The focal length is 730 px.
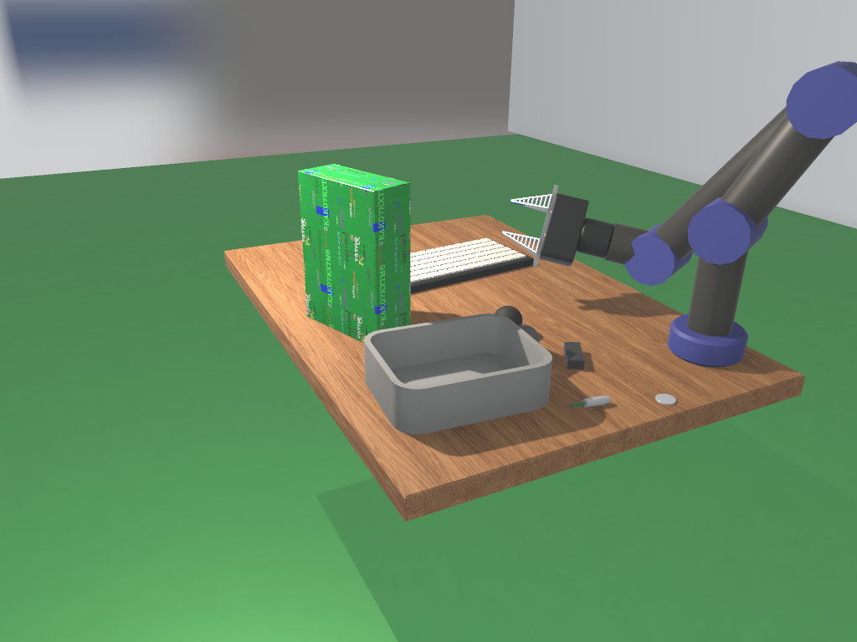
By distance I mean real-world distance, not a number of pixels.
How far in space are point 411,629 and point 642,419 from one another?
0.807 meters

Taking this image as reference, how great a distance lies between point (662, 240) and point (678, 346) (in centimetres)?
15.3

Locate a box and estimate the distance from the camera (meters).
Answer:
(356, 249), 0.913 meters

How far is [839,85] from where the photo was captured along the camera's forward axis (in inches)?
28.71

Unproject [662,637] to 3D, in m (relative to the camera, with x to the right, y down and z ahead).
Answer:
(0.442, 0.599, 1.378)

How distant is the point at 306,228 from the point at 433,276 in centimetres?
24.5

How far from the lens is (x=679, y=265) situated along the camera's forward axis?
39.69 inches

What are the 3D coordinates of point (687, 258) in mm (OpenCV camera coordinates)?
(366, -88, 1029)

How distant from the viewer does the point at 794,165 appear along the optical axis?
0.792 metres

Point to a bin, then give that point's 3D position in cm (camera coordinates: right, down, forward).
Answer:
[453,360], at (3.1, 5.0, 91.2)

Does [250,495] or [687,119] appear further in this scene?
[687,119]

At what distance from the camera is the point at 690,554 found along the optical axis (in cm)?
158.0

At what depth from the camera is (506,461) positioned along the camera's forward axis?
0.725 m

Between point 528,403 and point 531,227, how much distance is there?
9.848 ft

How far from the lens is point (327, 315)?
39.34 inches

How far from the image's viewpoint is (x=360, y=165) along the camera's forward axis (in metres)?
4.988

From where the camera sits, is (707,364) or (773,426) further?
(773,426)

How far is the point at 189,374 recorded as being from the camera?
2.285 metres

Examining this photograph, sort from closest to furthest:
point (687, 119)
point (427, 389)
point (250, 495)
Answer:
point (427, 389) → point (250, 495) → point (687, 119)
